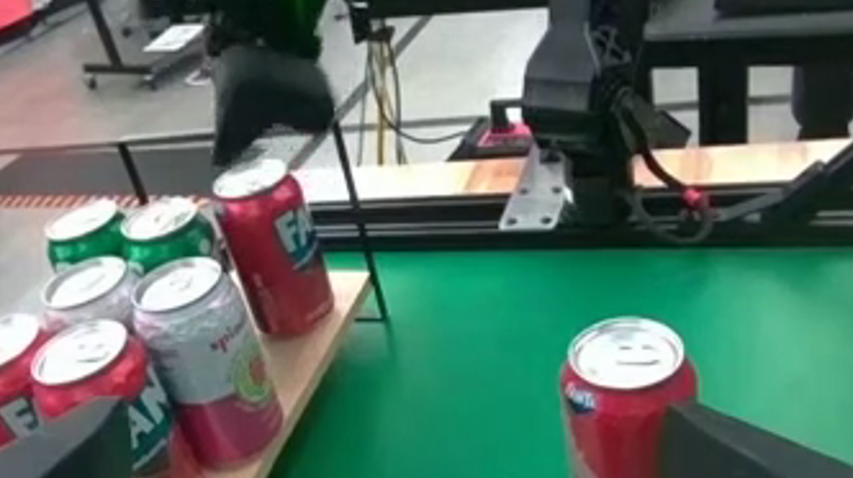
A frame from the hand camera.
gripper lateral delta to the red can at (630, 373): 0.136 m right
the red can at (630, 373) along-axis offset from fingertips: 0.262 m
